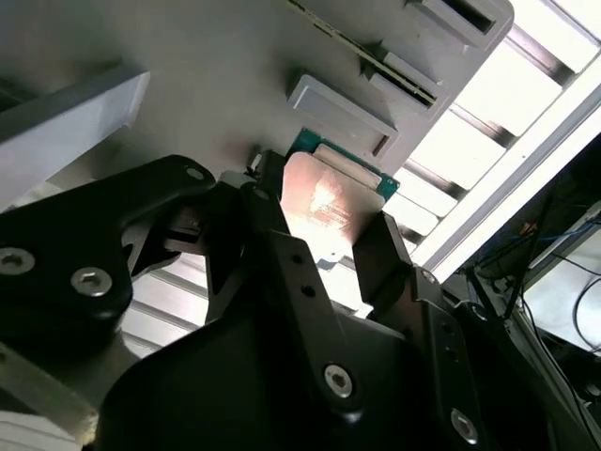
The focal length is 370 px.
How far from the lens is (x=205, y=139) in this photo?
8.15 inches

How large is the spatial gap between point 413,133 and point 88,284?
7.05 inches

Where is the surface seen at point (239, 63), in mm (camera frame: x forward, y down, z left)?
(185, -80, 29)

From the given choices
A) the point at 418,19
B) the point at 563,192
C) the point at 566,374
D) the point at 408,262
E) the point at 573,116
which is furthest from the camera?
the point at 566,374

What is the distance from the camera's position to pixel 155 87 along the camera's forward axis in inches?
7.59

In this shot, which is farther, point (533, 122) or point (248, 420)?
point (533, 122)

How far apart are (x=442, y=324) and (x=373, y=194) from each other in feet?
0.21

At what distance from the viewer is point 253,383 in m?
0.06

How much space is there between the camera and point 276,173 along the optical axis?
128mm

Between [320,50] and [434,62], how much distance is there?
2.21 inches

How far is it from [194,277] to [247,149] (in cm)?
11.2

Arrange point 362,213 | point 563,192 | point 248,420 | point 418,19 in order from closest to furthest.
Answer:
point 248,420 < point 362,213 < point 418,19 < point 563,192

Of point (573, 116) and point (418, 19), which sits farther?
point (573, 116)

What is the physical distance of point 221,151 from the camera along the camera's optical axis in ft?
0.69

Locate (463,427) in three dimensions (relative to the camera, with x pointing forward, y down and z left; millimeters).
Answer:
(65, 36, -29)

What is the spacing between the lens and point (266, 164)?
132 mm

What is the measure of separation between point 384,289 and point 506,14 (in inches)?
4.89

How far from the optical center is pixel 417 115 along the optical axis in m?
0.20

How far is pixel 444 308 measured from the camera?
0.353 feet

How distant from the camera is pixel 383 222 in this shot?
0.14 meters

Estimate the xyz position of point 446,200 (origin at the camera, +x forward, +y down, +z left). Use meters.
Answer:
(0.231, -0.014, -0.092)

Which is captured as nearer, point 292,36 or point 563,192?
point 292,36
